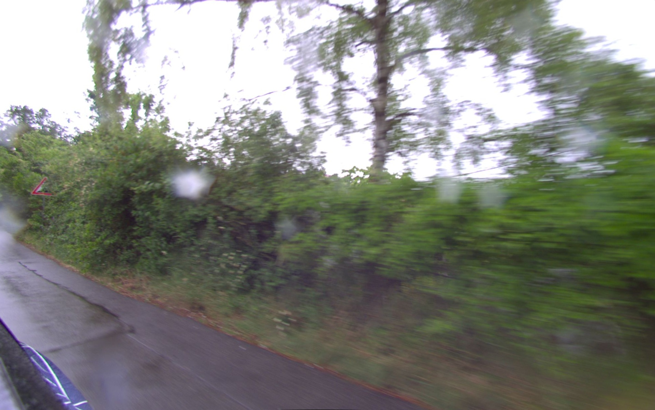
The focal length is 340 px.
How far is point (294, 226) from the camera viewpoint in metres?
4.40

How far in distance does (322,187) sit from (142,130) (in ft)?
19.3

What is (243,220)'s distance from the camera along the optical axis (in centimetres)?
524

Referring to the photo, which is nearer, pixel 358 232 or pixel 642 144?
pixel 642 144

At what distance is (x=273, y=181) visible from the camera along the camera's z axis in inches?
181

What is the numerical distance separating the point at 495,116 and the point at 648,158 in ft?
4.92

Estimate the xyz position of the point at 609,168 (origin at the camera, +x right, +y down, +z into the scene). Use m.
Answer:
(2.05, -0.24, 2.43)

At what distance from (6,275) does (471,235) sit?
10.3 meters

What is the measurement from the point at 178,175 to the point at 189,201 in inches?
29.0

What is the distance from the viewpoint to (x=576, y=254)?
2309mm

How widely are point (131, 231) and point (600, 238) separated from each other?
8.62 metres

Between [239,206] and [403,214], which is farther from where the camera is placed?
[239,206]

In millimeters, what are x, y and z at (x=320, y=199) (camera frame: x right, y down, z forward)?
(-22, -43, 3786)

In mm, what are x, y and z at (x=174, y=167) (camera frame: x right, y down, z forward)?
(-3069, -732, 7081)

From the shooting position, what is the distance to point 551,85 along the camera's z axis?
2705 mm

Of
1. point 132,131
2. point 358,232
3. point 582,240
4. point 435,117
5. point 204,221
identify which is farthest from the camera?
point 132,131

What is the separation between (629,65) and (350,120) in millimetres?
2282

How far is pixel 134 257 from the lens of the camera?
24.3ft

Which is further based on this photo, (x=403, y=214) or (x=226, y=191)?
(x=226, y=191)

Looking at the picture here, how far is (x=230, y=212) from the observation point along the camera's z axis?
539 centimetres

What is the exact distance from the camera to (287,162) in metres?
4.78

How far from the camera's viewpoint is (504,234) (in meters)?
2.72

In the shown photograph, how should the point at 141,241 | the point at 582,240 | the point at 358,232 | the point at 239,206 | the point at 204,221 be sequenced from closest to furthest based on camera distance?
the point at 582,240, the point at 358,232, the point at 239,206, the point at 204,221, the point at 141,241
